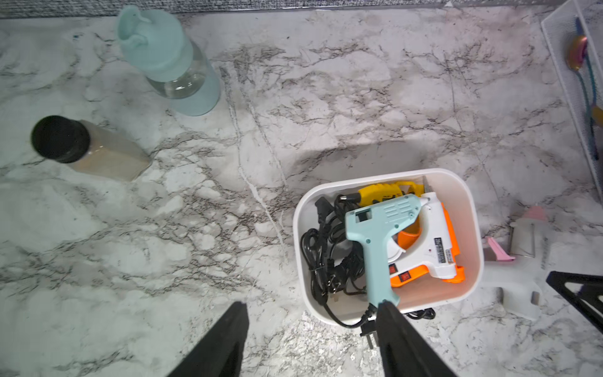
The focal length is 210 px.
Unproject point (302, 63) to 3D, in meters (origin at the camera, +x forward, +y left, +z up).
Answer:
(0.338, 0.008, 0.193)

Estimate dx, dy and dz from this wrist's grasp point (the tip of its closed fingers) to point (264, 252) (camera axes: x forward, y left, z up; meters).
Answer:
(0.217, 0.064, -0.034)

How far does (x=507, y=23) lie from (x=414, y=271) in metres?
0.442

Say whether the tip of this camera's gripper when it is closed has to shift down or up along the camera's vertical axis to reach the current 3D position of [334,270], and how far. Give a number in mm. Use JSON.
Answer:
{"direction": "down", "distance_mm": 49}

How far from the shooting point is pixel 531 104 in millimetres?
365

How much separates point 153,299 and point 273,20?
0.433m

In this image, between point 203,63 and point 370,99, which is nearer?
point 203,63

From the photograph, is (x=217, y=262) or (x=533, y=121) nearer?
(x=217, y=262)

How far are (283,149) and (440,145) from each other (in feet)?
0.843

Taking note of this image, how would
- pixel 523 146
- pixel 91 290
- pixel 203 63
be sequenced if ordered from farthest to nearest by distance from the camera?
pixel 523 146 → pixel 91 290 → pixel 203 63

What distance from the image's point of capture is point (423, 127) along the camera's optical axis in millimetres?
347

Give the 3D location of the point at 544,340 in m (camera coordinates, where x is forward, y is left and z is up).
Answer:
(0.339, -0.382, -0.225)

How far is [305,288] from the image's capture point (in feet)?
0.825

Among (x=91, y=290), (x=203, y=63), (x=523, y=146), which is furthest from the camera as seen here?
(x=523, y=146)

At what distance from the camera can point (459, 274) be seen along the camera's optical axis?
0.279 m

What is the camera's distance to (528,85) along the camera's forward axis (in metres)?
0.367

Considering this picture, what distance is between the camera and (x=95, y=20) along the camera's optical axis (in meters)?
0.315

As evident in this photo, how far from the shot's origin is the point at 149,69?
22.4cm

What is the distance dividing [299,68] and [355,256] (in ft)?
0.929

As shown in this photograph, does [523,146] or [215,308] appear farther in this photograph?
[523,146]

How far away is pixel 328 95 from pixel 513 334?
464 mm

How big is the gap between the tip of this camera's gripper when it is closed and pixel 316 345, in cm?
26.6

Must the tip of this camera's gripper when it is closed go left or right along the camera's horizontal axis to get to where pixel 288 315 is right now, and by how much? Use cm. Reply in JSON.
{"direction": "left", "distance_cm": 2.8}

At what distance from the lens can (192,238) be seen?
0.305 metres

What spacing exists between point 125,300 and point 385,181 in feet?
1.289

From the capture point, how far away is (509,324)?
1.104ft

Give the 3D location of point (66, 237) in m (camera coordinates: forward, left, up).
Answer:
(0.290, 0.333, -0.059)
